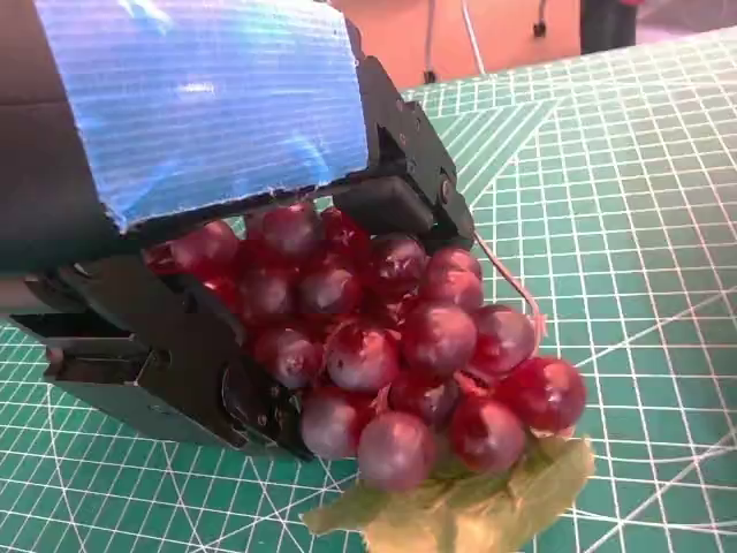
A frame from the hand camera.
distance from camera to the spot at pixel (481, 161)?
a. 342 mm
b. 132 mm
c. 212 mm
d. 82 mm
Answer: c. 212 mm
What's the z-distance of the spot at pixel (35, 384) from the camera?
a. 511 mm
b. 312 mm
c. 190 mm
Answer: c. 190 mm
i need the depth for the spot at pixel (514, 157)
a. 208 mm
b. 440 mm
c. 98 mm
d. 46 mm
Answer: a. 208 mm
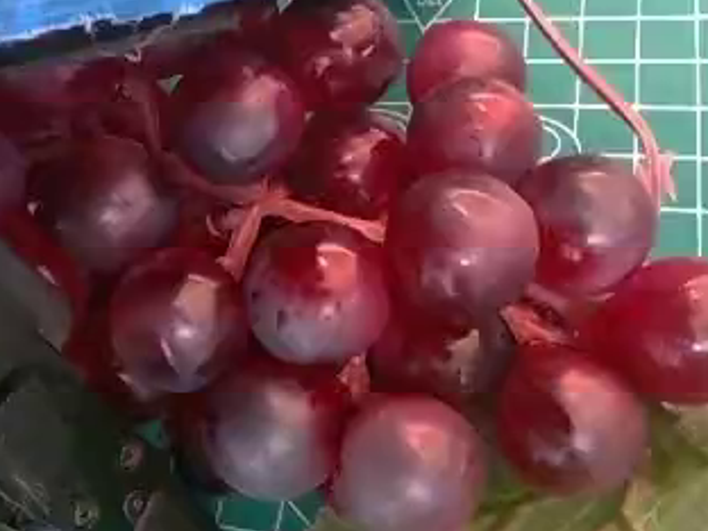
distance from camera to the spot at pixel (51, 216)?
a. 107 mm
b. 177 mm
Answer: a. 107 mm
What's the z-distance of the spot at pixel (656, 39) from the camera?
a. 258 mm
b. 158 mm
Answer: b. 158 mm
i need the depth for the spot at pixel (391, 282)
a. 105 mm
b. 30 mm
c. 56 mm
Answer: a. 105 mm
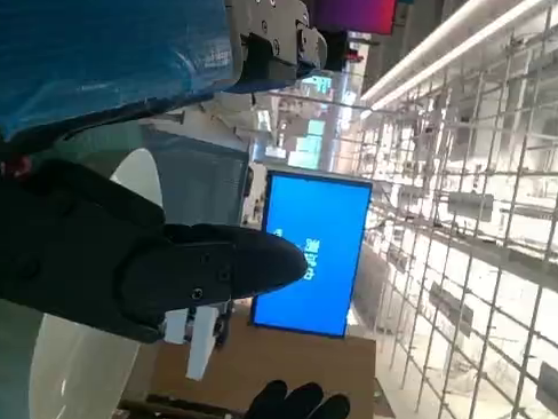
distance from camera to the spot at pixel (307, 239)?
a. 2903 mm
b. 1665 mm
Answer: b. 1665 mm
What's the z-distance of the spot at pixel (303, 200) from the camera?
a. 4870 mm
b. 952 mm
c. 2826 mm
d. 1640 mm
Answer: d. 1640 mm
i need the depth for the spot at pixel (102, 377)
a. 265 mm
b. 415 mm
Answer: b. 415 mm
